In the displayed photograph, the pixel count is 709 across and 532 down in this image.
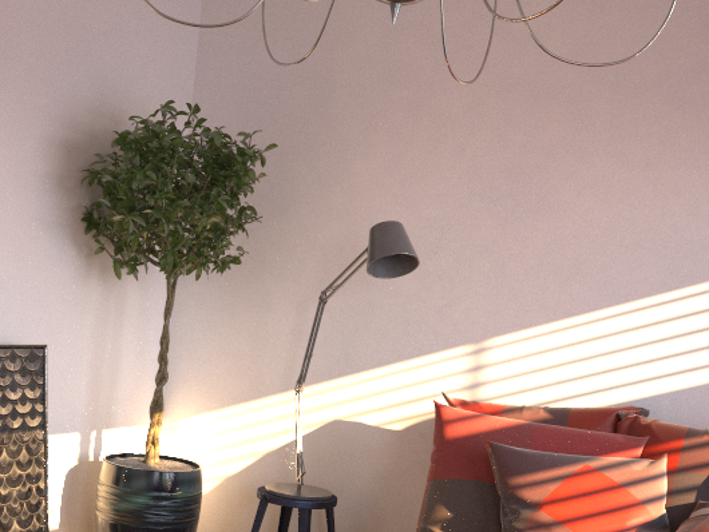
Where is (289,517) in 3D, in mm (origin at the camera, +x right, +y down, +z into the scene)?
(-273, 1075, 4987)

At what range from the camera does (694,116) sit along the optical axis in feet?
14.9

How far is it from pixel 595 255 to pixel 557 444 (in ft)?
2.80

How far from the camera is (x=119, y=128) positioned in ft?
16.5

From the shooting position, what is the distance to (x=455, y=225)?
4.91 m

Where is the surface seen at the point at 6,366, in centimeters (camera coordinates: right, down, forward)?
(-128, 37, 425)

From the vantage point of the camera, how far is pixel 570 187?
4.71m

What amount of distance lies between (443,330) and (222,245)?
0.97 metres

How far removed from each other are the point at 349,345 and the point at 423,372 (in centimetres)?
35

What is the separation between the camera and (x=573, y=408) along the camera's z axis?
446 cm

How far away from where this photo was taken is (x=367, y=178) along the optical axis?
5.09 m

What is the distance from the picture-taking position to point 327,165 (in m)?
5.18

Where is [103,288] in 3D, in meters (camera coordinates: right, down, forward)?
(-1.07, 0.09, 5.01)

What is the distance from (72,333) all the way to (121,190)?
2.43 ft

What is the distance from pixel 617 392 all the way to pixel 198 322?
192cm

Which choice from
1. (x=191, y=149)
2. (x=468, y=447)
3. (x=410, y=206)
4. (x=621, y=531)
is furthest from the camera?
(x=410, y=206)

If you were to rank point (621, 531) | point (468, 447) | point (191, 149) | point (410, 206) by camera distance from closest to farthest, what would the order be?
1. point (621, 531)
2. point (468, 447)
3. point (191, 149)
4. point (410, 206)

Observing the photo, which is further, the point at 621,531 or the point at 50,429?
the point at 50,429

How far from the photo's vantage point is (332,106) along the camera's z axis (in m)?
5.18

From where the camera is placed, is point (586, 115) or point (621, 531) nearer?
point (621, 531)

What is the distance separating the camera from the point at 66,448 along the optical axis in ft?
16.0

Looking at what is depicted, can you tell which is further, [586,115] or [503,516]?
[586,115]

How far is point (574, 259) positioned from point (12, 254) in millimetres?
2163
